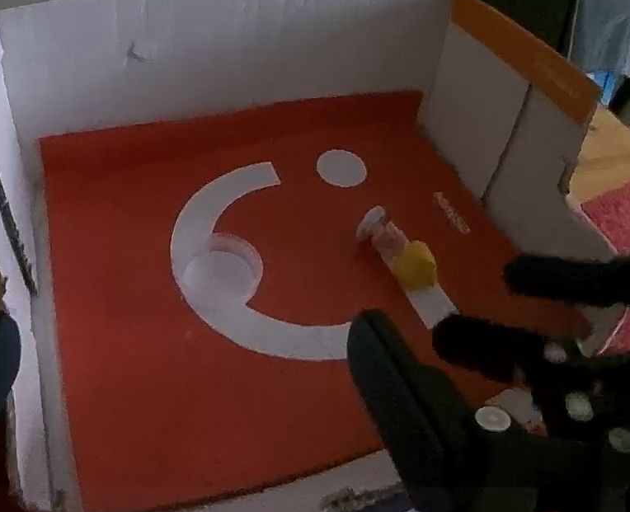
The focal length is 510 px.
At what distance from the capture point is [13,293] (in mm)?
177

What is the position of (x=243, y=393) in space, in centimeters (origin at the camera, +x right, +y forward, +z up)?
(-2.8, 21.0, -5.9)

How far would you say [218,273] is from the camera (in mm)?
249

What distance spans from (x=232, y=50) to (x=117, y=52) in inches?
2.58

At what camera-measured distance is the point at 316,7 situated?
265mm

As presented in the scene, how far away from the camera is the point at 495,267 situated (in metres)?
0.284

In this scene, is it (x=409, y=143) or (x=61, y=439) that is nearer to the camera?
(x=61, y=439)

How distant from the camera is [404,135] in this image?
0.349m

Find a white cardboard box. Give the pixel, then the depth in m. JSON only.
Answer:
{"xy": [207, 31], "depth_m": 0.247}

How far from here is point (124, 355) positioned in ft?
0.683

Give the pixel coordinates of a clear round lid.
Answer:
(219, 266)

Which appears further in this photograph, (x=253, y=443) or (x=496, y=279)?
(x=496, y=279)

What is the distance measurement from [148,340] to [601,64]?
1.086 meters

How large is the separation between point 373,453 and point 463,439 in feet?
0.443

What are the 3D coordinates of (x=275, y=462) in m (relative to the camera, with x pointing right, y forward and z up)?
(-0.012, 0.192, -0.083)

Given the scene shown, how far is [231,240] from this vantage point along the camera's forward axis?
26.3 centimetres

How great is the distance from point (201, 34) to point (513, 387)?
0.243m

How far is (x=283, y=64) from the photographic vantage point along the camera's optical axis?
283mm

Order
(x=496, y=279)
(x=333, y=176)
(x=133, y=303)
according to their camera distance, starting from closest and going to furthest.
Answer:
(x=133, y=303) → (x=496, y=279) → (x=333, y=176)
